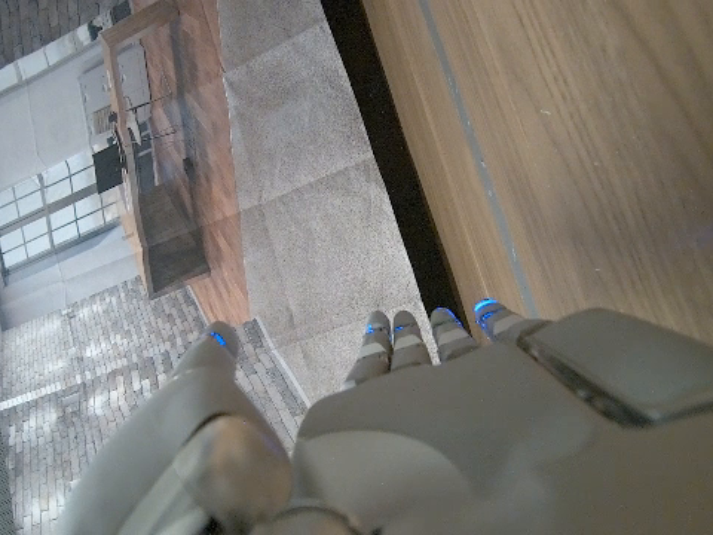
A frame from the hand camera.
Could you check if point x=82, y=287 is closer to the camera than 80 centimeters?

yes

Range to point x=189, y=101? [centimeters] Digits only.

57.7

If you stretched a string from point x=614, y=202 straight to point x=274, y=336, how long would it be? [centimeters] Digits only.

44.3

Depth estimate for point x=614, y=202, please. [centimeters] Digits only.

16.8

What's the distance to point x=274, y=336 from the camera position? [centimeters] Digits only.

51.0

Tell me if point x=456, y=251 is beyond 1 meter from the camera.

no

